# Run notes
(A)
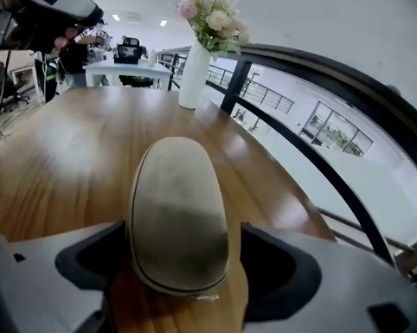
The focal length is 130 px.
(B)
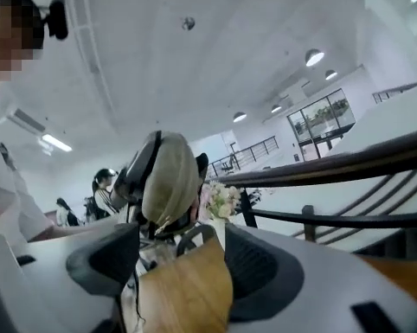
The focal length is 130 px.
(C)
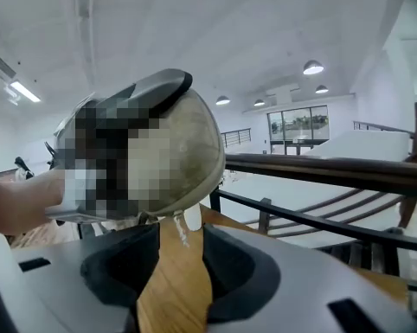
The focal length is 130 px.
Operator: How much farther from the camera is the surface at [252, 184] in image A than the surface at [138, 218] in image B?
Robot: 61 mm
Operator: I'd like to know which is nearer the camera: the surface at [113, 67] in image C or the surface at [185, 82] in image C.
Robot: the surface at [185, 82] in image C
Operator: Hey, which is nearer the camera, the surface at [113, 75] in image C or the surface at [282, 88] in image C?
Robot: the surface at [113, 75] in image C
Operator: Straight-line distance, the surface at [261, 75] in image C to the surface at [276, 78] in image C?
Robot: around 676 mm
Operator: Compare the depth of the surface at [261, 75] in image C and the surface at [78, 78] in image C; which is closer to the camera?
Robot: the surface at [78, 78] in image C
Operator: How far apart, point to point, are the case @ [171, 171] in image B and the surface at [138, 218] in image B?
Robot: around 100 mm
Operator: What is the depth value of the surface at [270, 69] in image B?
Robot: around 3612 mm
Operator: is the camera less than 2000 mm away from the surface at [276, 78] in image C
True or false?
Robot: false
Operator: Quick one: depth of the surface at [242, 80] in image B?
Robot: around 3817 mm
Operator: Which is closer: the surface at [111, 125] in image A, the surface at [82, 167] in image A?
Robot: the surface at [82, 167] in image A
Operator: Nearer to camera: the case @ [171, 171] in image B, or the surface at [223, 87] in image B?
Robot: the case @ [171, 171] in image B
